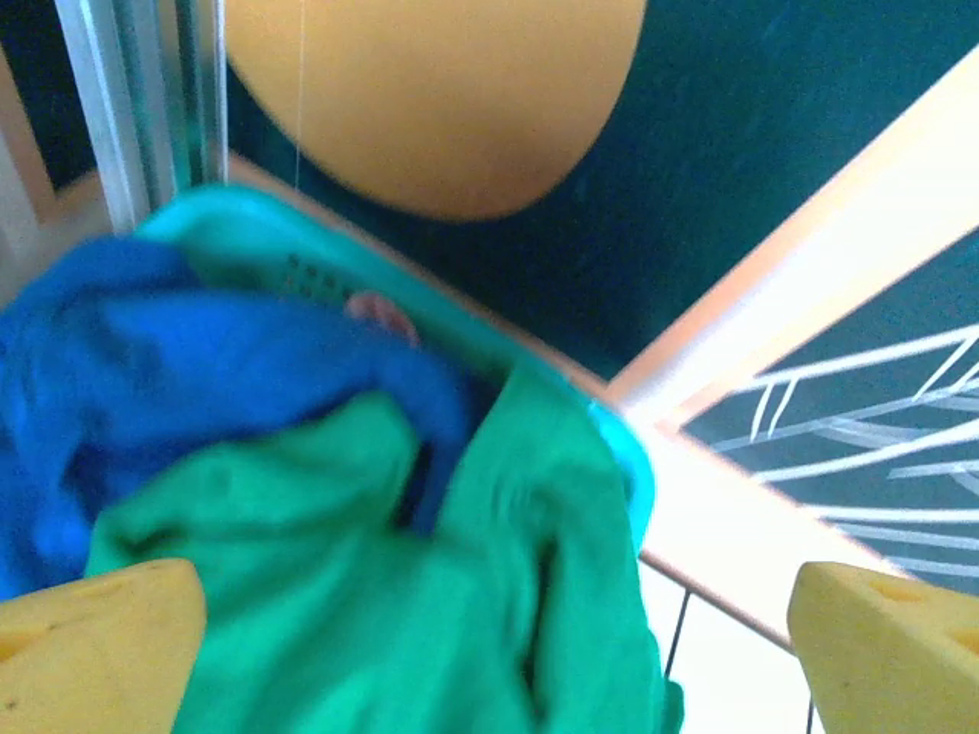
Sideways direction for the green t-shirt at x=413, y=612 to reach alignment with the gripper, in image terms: right.
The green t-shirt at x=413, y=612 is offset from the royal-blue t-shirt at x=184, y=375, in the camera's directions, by 75 mm to the right, 66 mm down and 21 mm back.
